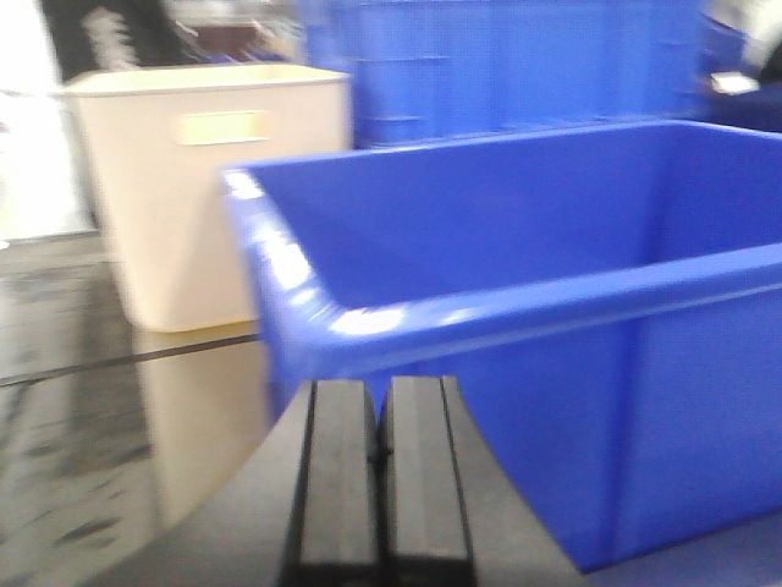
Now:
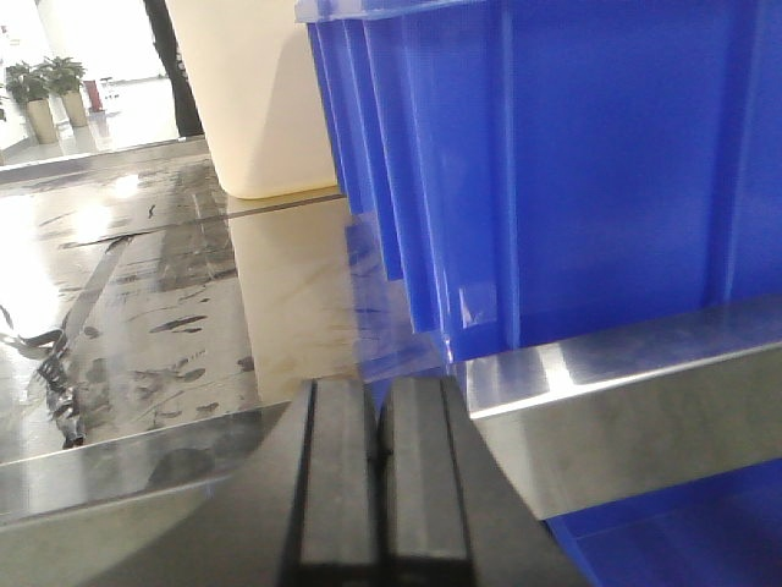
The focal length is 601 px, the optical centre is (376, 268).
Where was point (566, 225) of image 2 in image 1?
hidden
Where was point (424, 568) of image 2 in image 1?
on the gripper
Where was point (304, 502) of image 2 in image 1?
on the gripper
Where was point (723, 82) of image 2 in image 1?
[618, 380]
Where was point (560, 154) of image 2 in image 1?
hidden
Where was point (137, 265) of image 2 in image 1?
[47, 430]
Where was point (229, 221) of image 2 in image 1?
[139, 366]
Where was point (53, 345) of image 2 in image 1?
out of view
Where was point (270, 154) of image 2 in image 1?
[191, 291]
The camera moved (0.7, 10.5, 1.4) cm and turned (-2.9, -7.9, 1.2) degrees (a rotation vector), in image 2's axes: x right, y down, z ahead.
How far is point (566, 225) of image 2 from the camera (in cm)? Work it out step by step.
Match in image 1: hidden, so can't triangulate
Depth by eye ≈ 24.9 cm
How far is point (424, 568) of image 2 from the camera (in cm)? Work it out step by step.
Match in image 1: it moves with the camera, so can't triangulate
Depth by eye ≈ 7.0 cm
